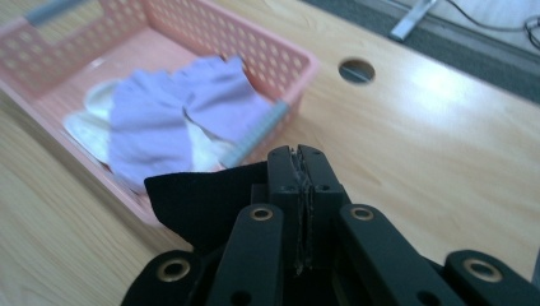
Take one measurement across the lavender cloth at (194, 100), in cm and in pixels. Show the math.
True size: about 16.8 cm
Endpoints: (108, 152), (242, 73)
Apparent size = sqrt((242 - 108)^2 + (152 - 73)^2) = 156 px
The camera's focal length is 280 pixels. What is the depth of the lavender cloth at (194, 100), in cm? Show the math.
Depth = focal length * true size / apparent size = 280 * 16.8 / 156 = 30.2 cm
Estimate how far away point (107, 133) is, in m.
0.298
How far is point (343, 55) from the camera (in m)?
0.387
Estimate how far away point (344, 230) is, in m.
0.068
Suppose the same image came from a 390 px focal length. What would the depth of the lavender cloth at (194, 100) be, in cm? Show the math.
Depth = focal length * true size / apparent size = 390 * 16.8 / 156 = 42.0 cm
